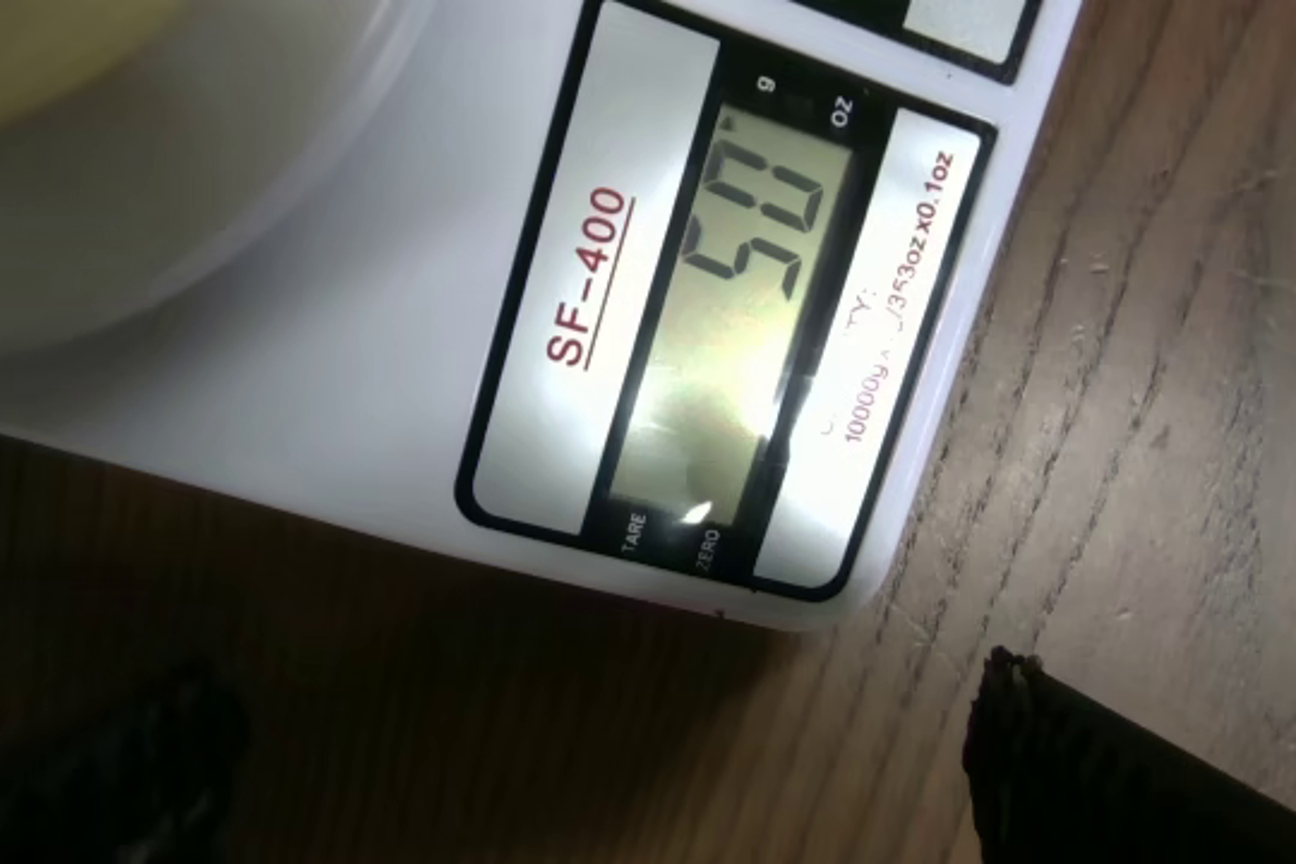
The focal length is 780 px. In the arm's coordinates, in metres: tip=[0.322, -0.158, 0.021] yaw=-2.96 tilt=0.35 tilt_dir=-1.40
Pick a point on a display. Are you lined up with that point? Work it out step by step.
Display: pixel (771, 178)
Going straight down, the gripper lands at: (606, 622)
Error right in the image ≈ 0.021 m
Error up in the image ≈ 0.065 m
Image right, in the arm's axes = (cos(yaw), sin(yaw)) = (cos(-2.96), sin(-2.96)) = (-0.984, -0.181)
Image up, in the arm's axes = (-sin(yaw), cos(yaw)) = (0.181, -0.984)
Move = error right * image right + error up * image up = 0.021 * (-0.984, -0.181) + 0.065 * (0.181, -0.984) = (-0.009, -0.068) m
Target = tip + move = (0.322, -0.158) + (-0.009, -0.068) = (0.313, -0.226) m
Distance to move = sqrt((-0.009)^2 + (-0.068)^2) = 0.069 m
Lined up (within 0.02 m)? 0.069 >= 0.02, so no
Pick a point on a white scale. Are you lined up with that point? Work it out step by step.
White scale: pixel (570, 361)
Going straight down, the gripper lands at: (606, 622)
Error right in the image ≈ -0.005 m
Error up in the image ≈ 0.042 m
Image right, in the arm's axes = (cos(yaw), sin(yaw)) = (cos(-2.96), sin(-2.96)) = (-0.984, -0.181)
Image up, in the arm's axes = (-sin(yaw), cos(yaw)) = (0.181, -0.984)
Move = error right * image right + error up * image up = -0.005 * (-0.984, -0.181) + 0.042 * (0.181, -0.984) = (0.013, -0.040) m
Target = tip + move = (0.322, -0.158) + (0.013, -0.040) = (0.335, -0.198) m
Distance to move = sqrt(0.013^2 + (-0.040)^2) = 0.042 m
Lined up (within 0.02 m)? 0.042 >= 0.02, so no
